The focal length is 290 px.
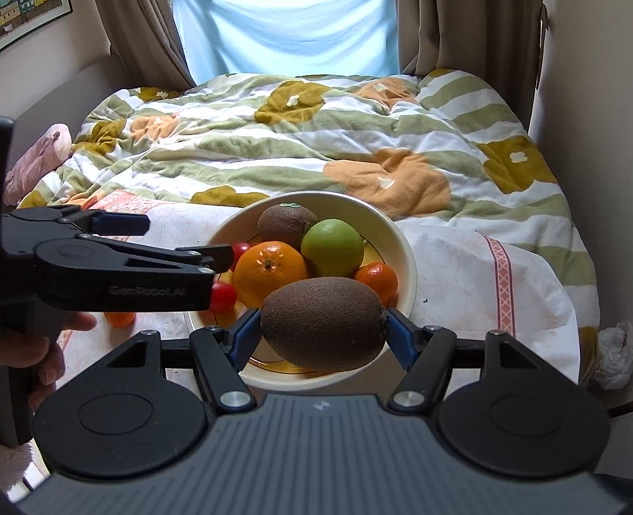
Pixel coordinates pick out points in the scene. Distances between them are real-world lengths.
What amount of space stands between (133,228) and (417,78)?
1.161m

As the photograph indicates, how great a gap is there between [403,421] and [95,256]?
13.5 cm

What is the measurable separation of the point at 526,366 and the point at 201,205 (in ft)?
1.341

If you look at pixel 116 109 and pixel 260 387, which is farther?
pixel 116 109

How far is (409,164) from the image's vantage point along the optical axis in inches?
25.26

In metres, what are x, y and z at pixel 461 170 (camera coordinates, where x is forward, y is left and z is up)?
(0.596, -0.319, 0.164)

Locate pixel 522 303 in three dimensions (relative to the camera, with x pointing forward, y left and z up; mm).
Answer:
(221, -186, -55)

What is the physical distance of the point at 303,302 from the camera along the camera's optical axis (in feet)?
0.413

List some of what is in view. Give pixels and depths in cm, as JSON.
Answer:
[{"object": "cream bowl", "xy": [404, 254], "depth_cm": 24.2}, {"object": "bed", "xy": [356, 131], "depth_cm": 71.8}, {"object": "small orange fruit", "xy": [119, 319], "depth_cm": 24.1}]

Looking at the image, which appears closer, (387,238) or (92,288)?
(92,288)

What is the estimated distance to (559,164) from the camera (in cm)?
77.5

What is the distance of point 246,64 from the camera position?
4.341 feet

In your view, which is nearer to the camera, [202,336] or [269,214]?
[202,336]

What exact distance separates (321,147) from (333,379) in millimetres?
649

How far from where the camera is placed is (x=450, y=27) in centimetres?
75.3

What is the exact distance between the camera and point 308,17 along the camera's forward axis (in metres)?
1.095

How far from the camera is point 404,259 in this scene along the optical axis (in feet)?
0.788

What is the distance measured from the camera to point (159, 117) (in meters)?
0.995
